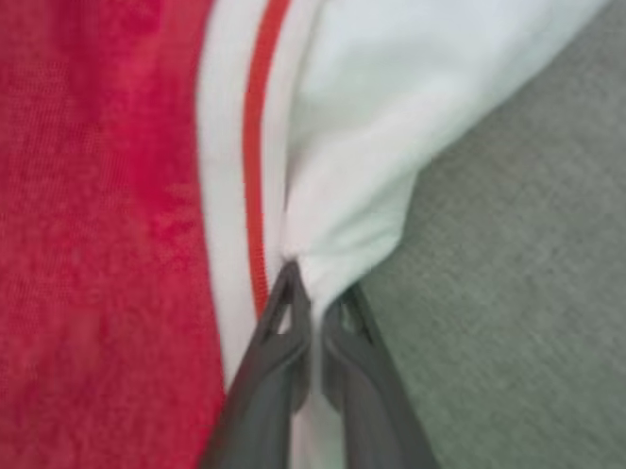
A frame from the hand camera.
**Question:** distance camera the spot at x=600, y=337
(A) 11 cm (B) 19 cm (C) 60 cm (D) 34 cm
**Answer:** A

**Question:** Estimate how far from the lens the spot at x=529, y=367 is.
(A) 10 cm (B) 5 cm
**Answer:** A

**Question:** what is distance between the spot at x=591, y=242 and the spot at x=457, y=373
Round it.
**Answer:** 4 cm

